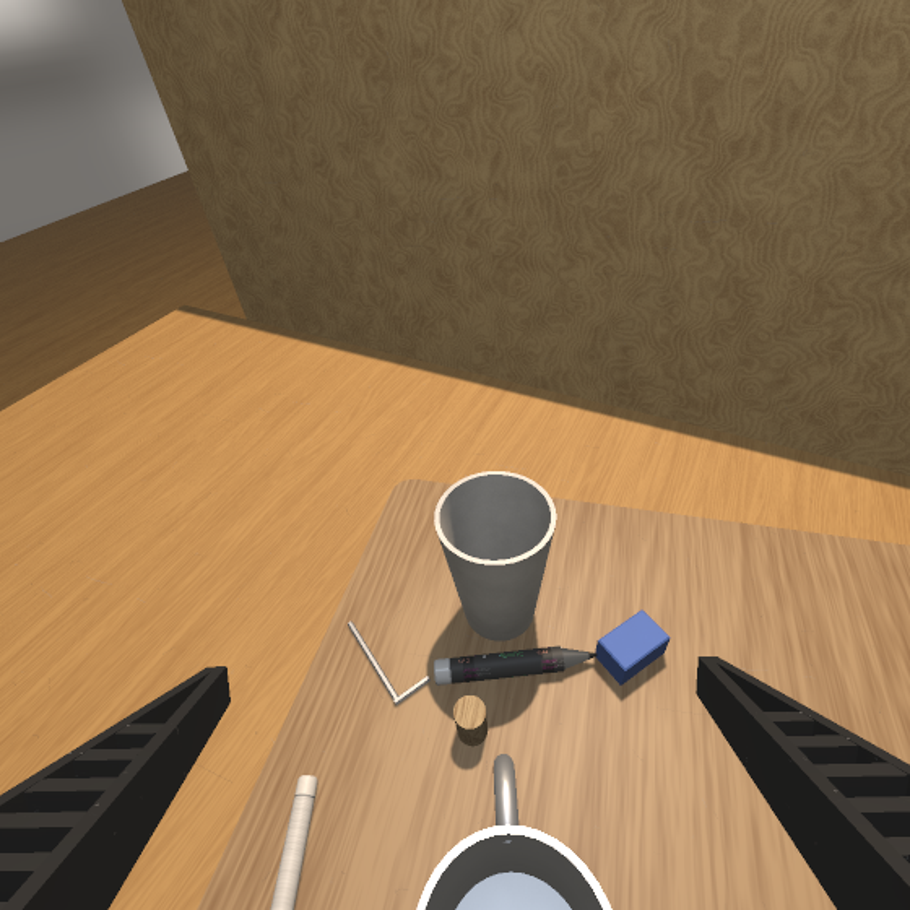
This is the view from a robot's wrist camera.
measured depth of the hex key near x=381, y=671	35.0 cm.
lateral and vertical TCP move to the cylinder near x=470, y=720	Right 0.7 cm and down 13.9 cm.
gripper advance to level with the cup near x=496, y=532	25.2 cm.
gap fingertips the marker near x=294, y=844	25.0 cm.
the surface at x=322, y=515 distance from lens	46.1 cm.
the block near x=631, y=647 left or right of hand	Right.
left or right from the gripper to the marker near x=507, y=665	Right.
